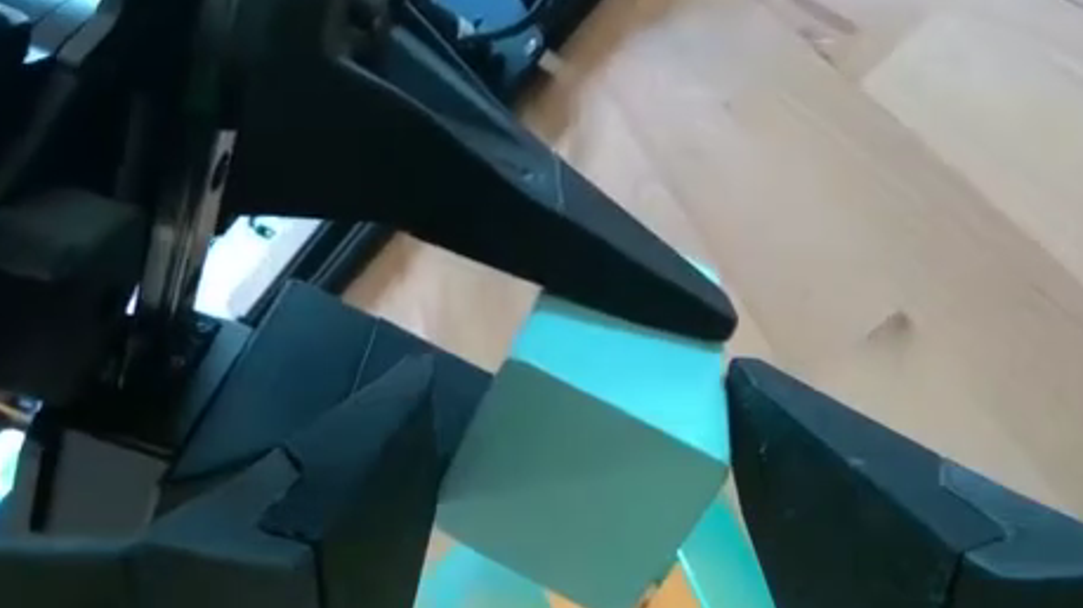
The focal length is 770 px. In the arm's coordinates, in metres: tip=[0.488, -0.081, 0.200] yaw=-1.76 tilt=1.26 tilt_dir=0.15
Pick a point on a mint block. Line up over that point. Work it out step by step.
Mint block: at (581, 463)
Spot straight below the gripper: (589, 390)
Gap right in the image ≈ -0.001 m
Gap up in the image ≈ -0.012 m
Image right, in the arm's axes = (cos(yaw), sin(yaw)) = (cos(-1.76), sin(-1.76)) = (-0.188, -0.982)
Image up, in the arm's axes = (-sin(yaw), cos(yaw)) = (0.982, -0.188)
Move = gap right * image right + gap up * image up = -0.001 * (-0.188, -0.982) + (-0.012) * (0.982, -0.188) = (-0.012, 0.003) m
Goal = tip + move = (0.488, -0.081) + (-0.012, 0.003) = (0.476, -0.078) m
Length of the move = sqrt((-0.012)^2 + 0.003^2) = 0.012 m
Lined up to begin with (within 0.02 m)? 0.012 < 0.02, so yes
